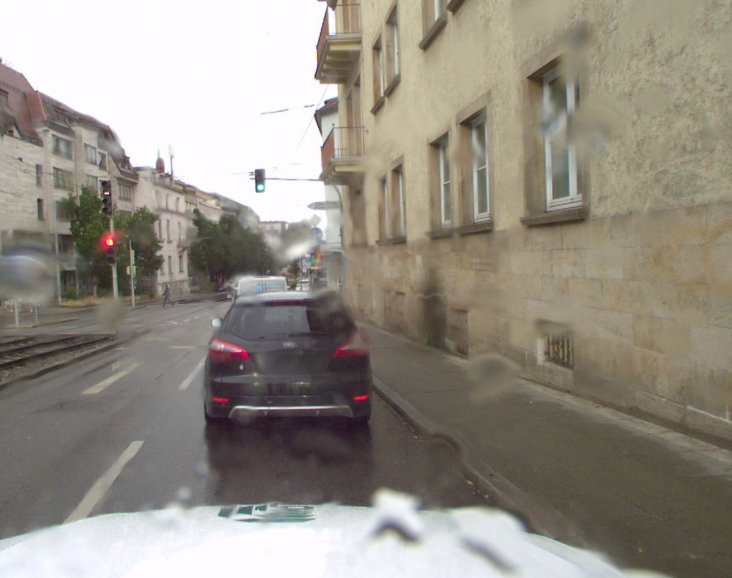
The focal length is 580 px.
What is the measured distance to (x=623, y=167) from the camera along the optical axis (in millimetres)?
6090

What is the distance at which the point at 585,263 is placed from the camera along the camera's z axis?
22.3ft

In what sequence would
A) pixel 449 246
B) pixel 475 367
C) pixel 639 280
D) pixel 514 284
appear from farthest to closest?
pixel 449 246 > pixel 475 367 > pixel 514 284 > pixel 639 280

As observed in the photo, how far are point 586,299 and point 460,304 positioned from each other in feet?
13.1

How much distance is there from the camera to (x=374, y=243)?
18256 millimetres

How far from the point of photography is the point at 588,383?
271 inches

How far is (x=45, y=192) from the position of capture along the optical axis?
50.2 meters

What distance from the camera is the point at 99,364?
1140 centimetres

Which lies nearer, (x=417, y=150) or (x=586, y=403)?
(x=586, y=403)

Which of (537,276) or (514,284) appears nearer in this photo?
(537,276)

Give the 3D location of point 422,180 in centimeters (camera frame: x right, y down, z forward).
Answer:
(105, -226, 1277)

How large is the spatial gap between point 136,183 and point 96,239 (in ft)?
71.7

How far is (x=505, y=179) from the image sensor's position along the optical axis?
870cm

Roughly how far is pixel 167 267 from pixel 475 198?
6804 centimetres

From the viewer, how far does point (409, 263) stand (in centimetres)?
1419

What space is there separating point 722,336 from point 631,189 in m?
1.60

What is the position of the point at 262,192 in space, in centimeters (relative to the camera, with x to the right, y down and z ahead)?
(-456, -402, 2424)

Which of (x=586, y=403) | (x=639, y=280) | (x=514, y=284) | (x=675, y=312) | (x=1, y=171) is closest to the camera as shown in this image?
(x=675, y=312)

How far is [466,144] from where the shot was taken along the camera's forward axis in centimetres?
1045

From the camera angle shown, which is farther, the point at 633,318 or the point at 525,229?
the point at 525,229

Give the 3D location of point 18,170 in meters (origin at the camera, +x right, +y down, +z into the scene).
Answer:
(-30.24, -10.22, 45.79)

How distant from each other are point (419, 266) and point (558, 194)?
18.0 ft

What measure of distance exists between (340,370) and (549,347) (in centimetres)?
319
